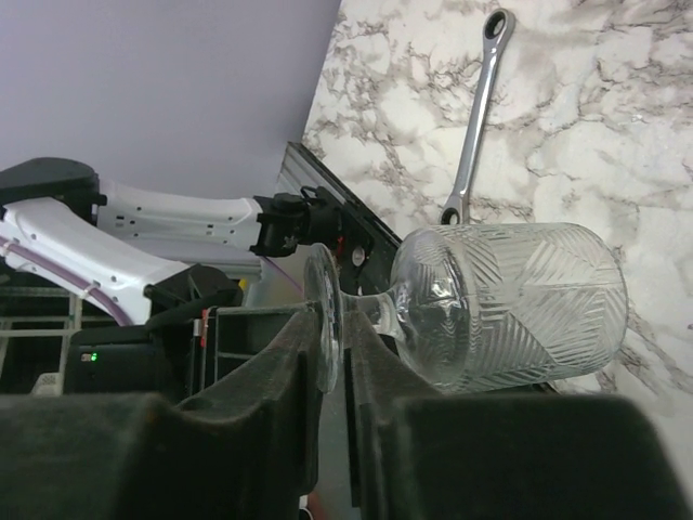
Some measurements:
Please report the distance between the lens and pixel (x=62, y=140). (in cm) 70.9 cm
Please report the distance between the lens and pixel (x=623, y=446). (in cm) 3.1 cm
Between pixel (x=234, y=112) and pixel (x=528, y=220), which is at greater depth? Pixel (x=234, y=112)
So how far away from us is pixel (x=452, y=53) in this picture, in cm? 48.7 cm
